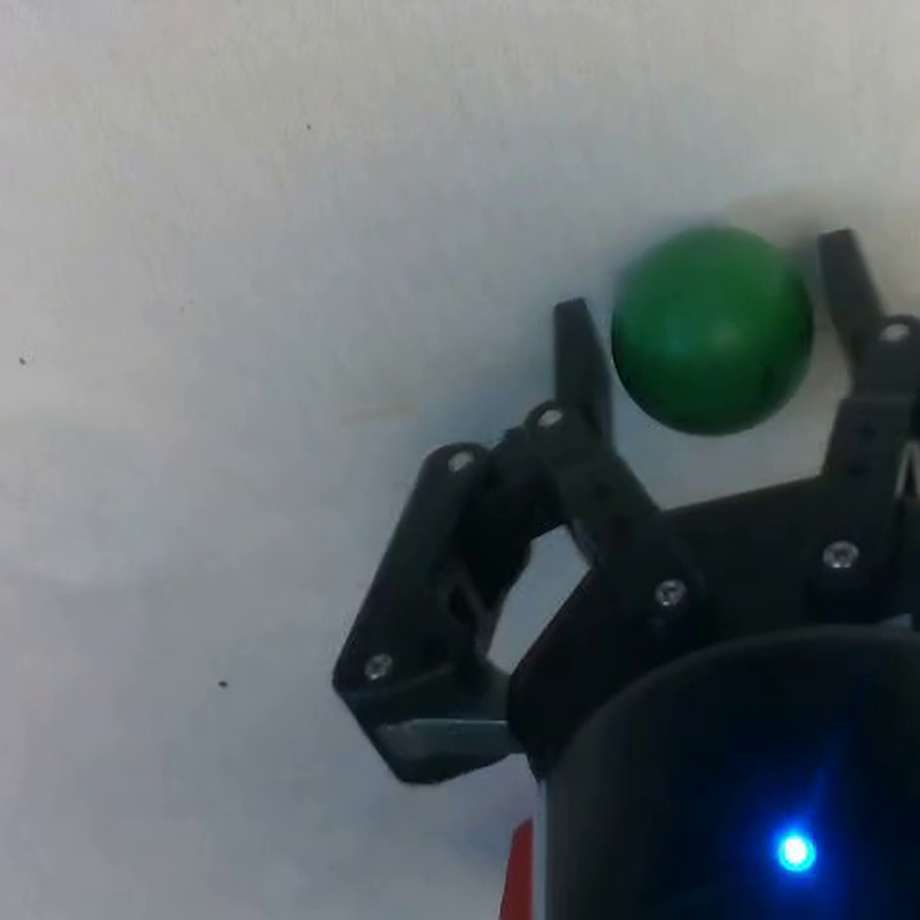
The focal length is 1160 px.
the green ball @ (710, 332) observed depth: 0.237 m
width across the green ball @ (710, 332): 0.043 m
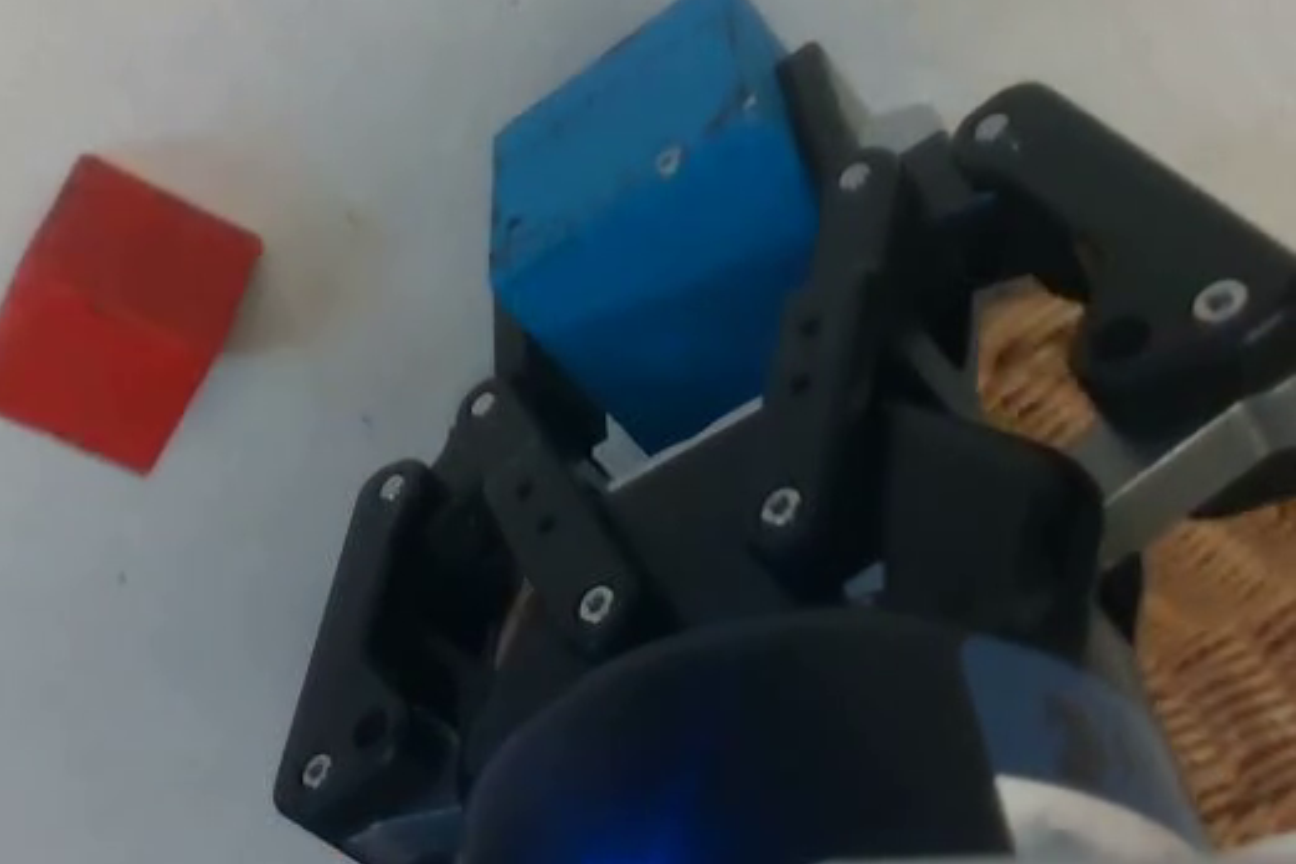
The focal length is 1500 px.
the red cube @ (112, 311) observed depth: 0.347 m
width across the red cube @ (112, 311): 0.048 m
